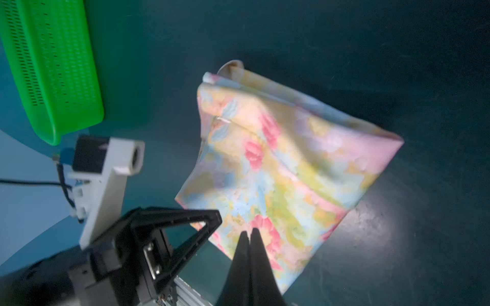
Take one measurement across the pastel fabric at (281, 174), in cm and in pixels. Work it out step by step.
Actual size ≈ 16.2 cm
Opposite edges: (201, 122), (344, 216)
Apparent size = √((344 - 201)² + (216 - 122)²) = 171 px
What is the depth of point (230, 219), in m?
0.22
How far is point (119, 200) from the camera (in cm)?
15.8
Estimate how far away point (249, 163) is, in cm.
18.8
